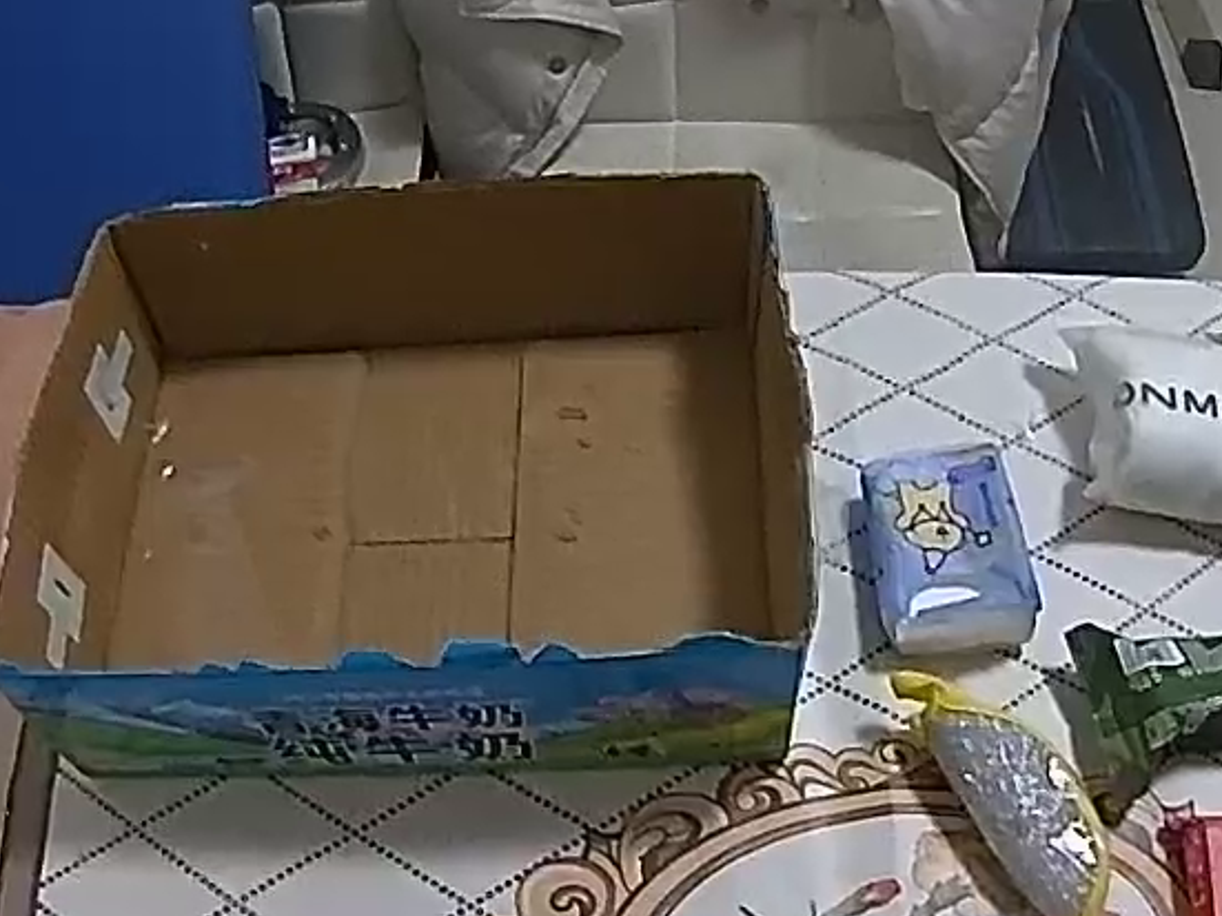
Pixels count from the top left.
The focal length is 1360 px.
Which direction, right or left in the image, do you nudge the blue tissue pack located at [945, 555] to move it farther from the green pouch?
left

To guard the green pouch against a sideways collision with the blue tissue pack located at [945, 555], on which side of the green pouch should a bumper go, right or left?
left

